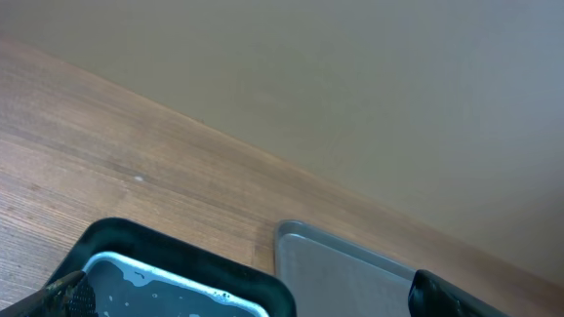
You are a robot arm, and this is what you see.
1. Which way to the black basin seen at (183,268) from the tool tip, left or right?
Left.
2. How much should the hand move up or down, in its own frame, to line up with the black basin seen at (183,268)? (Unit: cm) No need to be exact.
13cm down.
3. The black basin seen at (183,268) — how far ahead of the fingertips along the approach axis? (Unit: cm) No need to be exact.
Roughly 15cm.
